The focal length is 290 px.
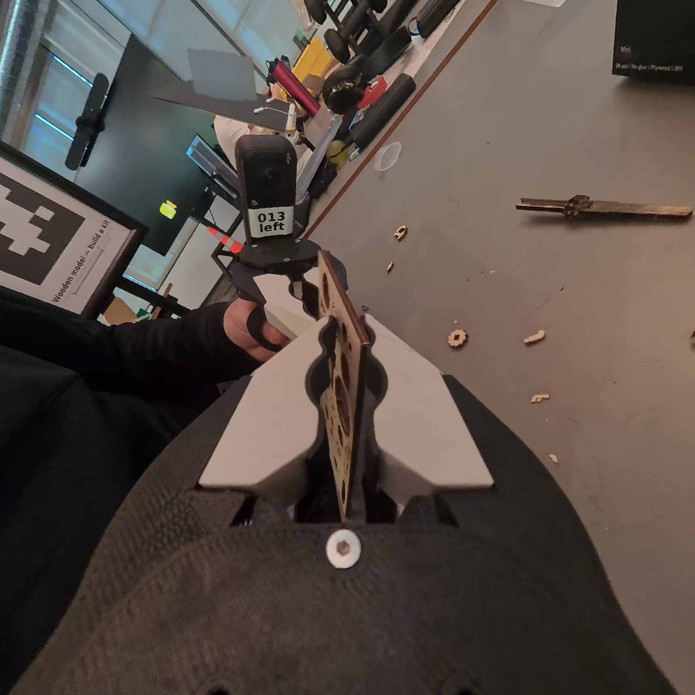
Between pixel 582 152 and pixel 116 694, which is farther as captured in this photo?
pixel 582 152

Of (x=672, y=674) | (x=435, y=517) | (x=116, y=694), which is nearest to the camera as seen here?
(x=116, y=694)

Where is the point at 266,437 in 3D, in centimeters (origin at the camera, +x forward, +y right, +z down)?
(7.4, -2.1, 2.3)

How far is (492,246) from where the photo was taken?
231 mm

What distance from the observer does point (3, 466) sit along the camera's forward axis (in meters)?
0.197

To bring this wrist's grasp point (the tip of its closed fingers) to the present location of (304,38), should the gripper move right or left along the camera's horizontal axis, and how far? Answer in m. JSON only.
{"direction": "left", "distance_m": 0.258}

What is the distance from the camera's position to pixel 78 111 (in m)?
3.574

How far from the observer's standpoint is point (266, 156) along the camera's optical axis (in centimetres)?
21.6

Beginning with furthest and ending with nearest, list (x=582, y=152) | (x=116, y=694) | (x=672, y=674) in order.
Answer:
(x=582, y=152), (x=672, y=674), (x=116, y=694)

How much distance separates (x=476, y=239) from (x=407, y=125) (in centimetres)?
33.9

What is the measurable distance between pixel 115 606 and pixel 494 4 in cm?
70.7

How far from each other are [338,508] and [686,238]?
0.851ft

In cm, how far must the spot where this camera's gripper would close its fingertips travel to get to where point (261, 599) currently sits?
12.2

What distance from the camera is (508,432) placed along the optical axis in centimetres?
7.6

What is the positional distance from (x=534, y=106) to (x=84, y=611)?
0.403 m

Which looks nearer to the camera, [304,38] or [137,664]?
[137,664]

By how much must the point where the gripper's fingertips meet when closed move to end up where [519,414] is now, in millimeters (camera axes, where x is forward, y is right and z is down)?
(11, 96, 52)

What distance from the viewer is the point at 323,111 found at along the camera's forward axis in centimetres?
112.9

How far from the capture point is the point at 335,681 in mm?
37

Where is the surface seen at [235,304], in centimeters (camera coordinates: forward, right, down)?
(29.2, -11.2, -4.3)

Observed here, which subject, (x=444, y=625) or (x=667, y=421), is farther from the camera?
(x=667, y=421)

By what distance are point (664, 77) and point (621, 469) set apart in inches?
9.34

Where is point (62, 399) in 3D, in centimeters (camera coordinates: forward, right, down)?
(24.6, -24.0, 4.4)

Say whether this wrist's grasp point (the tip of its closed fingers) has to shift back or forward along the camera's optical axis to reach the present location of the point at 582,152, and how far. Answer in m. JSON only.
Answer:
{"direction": "forward", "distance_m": 0.056}

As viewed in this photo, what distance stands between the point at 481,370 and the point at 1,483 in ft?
1.058

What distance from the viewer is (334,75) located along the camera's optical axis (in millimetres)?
614

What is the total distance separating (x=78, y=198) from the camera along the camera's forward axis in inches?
21.74
